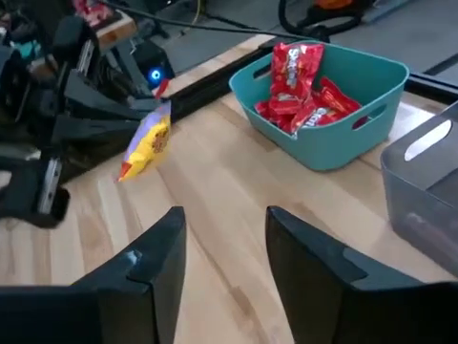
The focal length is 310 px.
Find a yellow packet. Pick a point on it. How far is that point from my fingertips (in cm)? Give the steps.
Where the fingertips would meet: at (233, 224), depth ≈ 10.9 cm
Yellow packet: at (144, 153), depth ≈ 23.0 cm
Ahead = object depth − fingertip depth = 23.0 − 10.9 = 12.1 cm
Right of the fingertips ≈ -5.4 cm
Down from the fingertips ≈ -3.1 cm
Distance = √(ahead² + right² + down²) = √(12.1² + (-5.4)² + (-3.1)²) = 13.6 cm
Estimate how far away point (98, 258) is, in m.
0.390
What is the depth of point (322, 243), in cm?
7.7
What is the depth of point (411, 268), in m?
0.260
